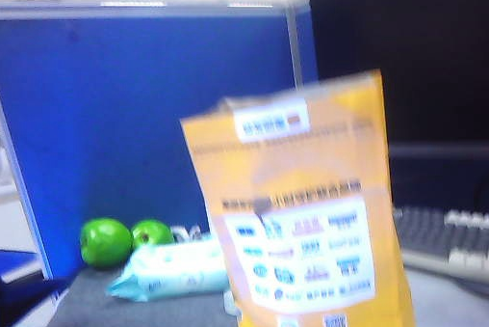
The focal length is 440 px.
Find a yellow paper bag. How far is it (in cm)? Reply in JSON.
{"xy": [291, 166], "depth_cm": 32.2}
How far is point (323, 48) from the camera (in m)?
0.700
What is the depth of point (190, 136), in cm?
33.6
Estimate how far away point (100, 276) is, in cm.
73.4
